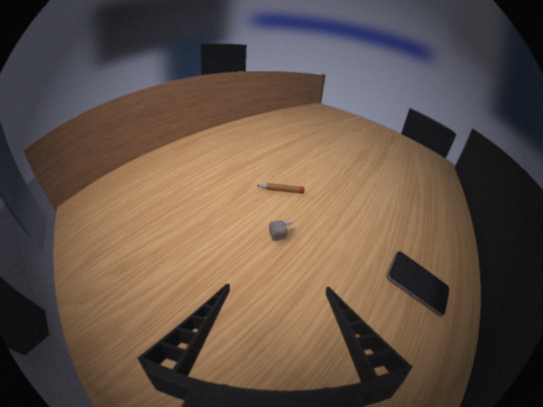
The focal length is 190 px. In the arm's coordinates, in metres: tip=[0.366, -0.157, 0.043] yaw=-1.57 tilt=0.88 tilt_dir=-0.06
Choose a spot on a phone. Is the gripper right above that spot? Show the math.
Phone: pixel (418, 283)
Going straight down, the gripper lands at: (270, 316)
Gap right in the picture: about 0.258 m
Gap up in the picture: about 0.033 m
Picture right, in the arm's axes = (cos(yaw), sin(yaw)) = (cos(-1.57), sin(-1.57)) = (0.001, -1.000)
Picture up, in the arm's axes = (-sin(yaw), cos(yaw)) = (1.000, 0.001)
Move = gap right * picture right + gap up * picture up = 0.258 * (0.001, -1.000) + 0.033 * (1.000, 0.001) = (0.033, -0.258) m
Target = tip + move = (0.366, -0.157) + (0.033, -0.258) = (0.399, -0.415) m
Length of the move = sqrt(0.033^2 + (-0.258)^2) = 0.260 m
Lined up (within 0.02 m)? 0.260 >= 0.02, so no
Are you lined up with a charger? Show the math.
Charger: pixel (279, 230)
Going straight down, the gripper lands at: (270, 316)
Gap right in the picture: about 0.006 m
Gap up in the picture: about 0.130 m
Picture right, in the arm's axes = (cos(yaw), sin(yaw)) = (cos(-1.57), sin(-1.57)) = (0.001, -1.000)
Picture up, in the arm's axes = (-sin(yaw), cos(yaw)) = (1.000, 0.001)
Move = gap right * picture right + gap up * picture up = 0.006 * (0.001, -1.000) + 0.130 * (1.000, 0.001) = (0.130, -0.006) m
Target = tip + move = (0.366, -0.157) + (0.130, -0.006) = (0.496, -0.163) m
Length of the move = sqrt(0.130^2 + (-0.006)^2) = 0.130 m
Lined up (within 0.02 m)? 0.130 >= 0.02, so no
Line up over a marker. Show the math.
Marker: pixel (282, 187)
Going straight down, the gripper lands at: (270, 316)
Gap right in the picture: about 0.012 m
Gap up in the picture: about 0.257 m
Picture right, in the arm's axes = (cos(yaw), sin(yaw)) = (cos(-1.57), sin(-1.57)) = (0.001, -1.000)
Picture up, in the arm's axes = (-sin(yaw), cos(yaw)) = (1.000, 0.001)
Move = gap right * picture right + gap up * picture up = 0.012 * (0.001, -1.000) + 0.257 * (1.000, 0.001) = (0.257, -0.012) m
Target = tip + move = (0.366, -0.157) + (0.257, -0.012) = (0.623, -0.169) m
Length of the move = sqrt(0.257^2 + (-0.012)^2) = 0.257 m
Lined up to begin with (within 0.02 m)? 0.257 >= 0.02, so no
